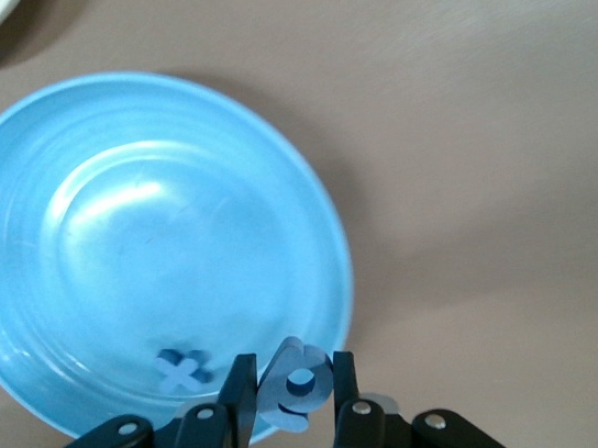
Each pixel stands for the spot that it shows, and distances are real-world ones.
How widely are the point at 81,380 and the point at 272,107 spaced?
0.609 feet

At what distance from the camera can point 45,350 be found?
0.240 meters

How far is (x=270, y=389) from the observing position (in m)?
0.148

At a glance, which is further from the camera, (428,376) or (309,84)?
(428,376)

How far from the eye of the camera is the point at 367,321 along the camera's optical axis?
232 mm

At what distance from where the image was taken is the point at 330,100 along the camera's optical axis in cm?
20.5

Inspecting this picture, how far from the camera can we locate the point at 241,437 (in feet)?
0.425

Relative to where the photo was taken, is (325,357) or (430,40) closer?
(325,357)

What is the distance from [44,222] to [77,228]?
0.017m

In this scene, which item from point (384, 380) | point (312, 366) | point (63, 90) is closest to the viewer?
point (312, 366)

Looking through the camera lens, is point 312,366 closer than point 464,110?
Yes

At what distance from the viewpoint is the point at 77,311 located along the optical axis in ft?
0.787

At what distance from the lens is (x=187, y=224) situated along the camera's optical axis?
22.2 cm

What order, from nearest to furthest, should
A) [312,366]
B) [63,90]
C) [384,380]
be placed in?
[312,366] < [63,90] < [384,380]

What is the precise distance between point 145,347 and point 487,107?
221mm

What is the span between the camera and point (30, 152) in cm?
21.1

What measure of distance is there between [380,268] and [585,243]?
105mm

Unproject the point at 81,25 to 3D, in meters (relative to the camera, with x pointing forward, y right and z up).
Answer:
(0.207, -0.104, 0.095)

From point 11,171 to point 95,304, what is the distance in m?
0.080

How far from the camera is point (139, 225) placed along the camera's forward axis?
223 millimetres

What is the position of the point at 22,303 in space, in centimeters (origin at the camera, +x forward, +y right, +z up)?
(23.5, -14.8, -4.3)

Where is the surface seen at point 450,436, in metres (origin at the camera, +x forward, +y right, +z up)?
(0.101, 0.037, -0.052)

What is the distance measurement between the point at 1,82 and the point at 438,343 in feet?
0.865
